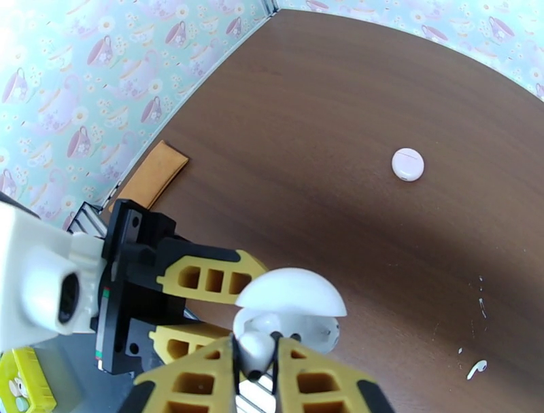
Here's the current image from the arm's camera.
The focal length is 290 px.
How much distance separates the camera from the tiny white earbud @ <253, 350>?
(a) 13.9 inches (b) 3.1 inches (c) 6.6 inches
(b)
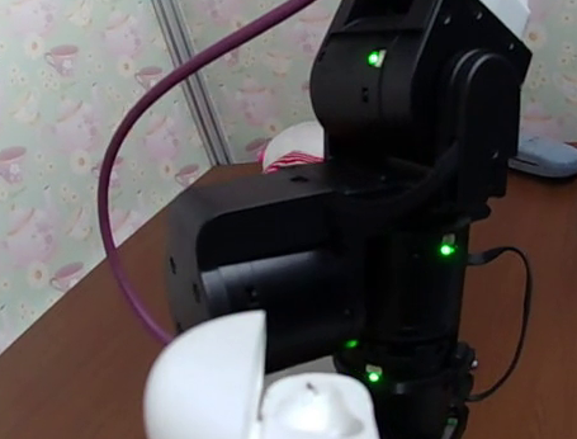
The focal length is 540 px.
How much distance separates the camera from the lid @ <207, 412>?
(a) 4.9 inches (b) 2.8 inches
(b)
